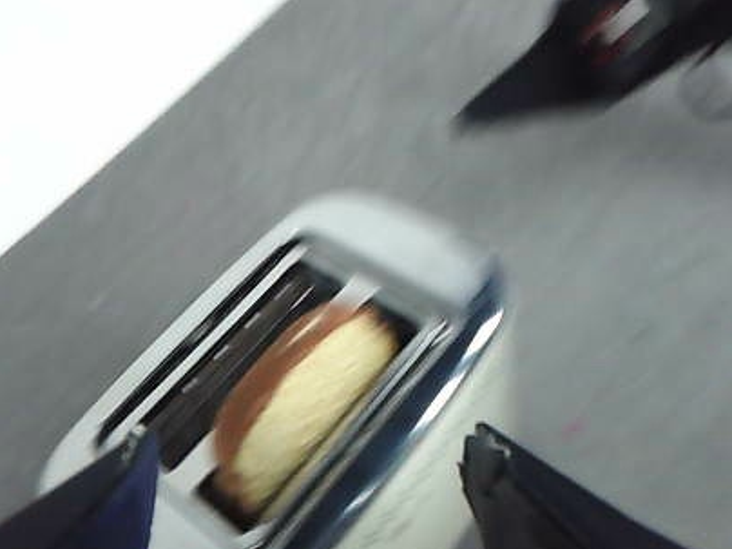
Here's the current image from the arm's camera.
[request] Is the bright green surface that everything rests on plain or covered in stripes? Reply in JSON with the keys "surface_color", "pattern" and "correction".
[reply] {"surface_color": "grey", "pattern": "mostly plain", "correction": "The surface is grey, not bright green."}
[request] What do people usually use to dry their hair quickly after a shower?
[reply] A hair dryer
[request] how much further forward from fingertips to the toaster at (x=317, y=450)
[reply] 0.228 meters.
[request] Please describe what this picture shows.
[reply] A blurry, tilted view from above shows a piece of bread in one slot of a white toaster, with dark gripper fingers at the bottom edge and another dark object at the top right.
